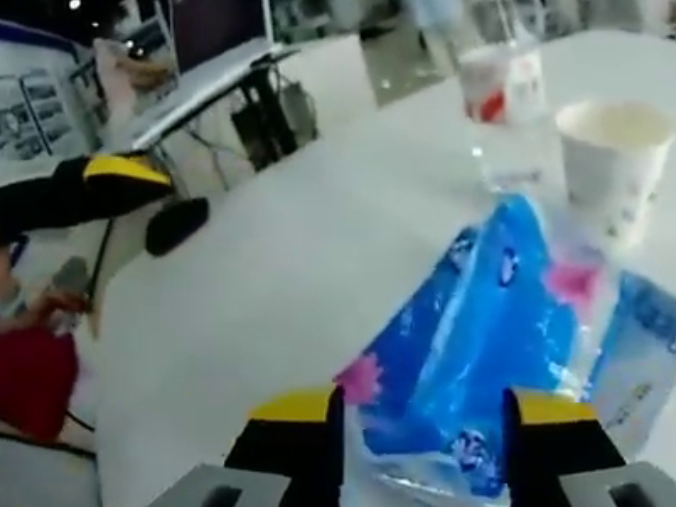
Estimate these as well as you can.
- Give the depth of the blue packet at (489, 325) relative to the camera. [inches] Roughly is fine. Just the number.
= 5
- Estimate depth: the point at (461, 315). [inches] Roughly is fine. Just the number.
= 5
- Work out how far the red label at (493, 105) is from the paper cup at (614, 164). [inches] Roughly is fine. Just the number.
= 4
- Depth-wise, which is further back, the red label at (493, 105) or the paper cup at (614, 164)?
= red label
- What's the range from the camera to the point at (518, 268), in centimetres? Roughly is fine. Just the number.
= 14
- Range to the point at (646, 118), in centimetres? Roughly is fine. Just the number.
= 14
